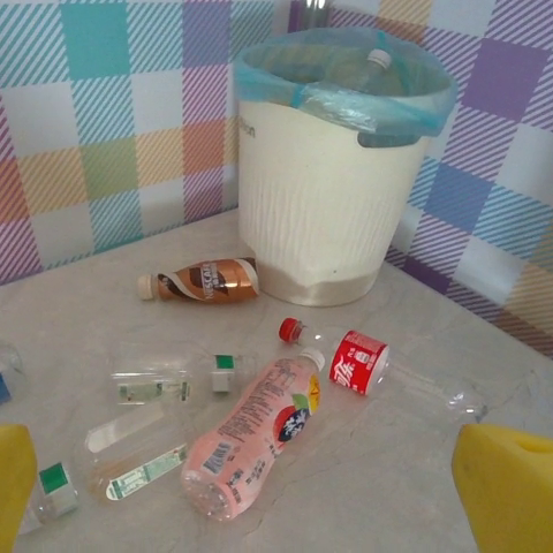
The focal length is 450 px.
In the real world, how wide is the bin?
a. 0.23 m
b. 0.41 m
a. 0.23 m
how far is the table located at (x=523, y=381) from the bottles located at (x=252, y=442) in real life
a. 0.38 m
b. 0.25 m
a. 0.38 m
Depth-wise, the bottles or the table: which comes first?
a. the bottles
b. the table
a. the bottles
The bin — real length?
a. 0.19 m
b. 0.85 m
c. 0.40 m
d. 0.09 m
c. 0.40 m
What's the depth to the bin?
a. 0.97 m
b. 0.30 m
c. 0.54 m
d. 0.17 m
c. 0.54 m
